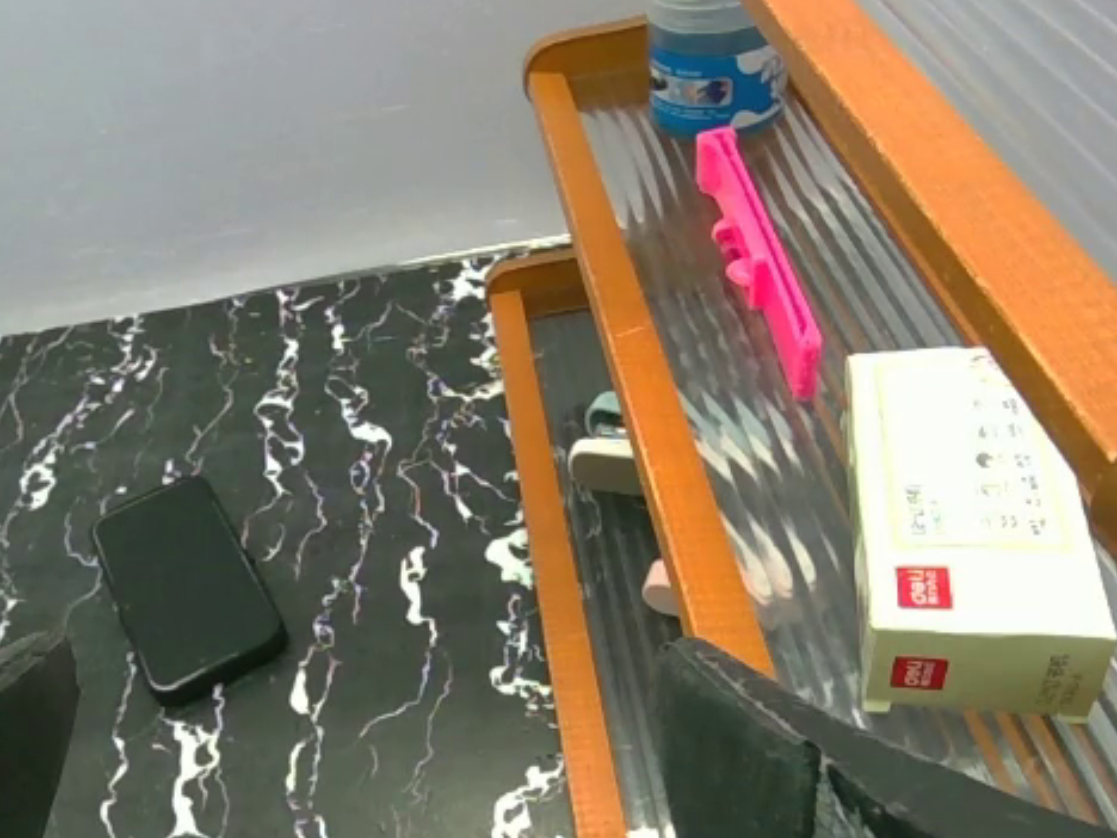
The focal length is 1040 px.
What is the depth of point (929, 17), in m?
0.256
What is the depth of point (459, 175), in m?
0.729
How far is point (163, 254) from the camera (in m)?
0.772
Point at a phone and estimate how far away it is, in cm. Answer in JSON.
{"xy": [196, 609], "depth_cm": 54.5}
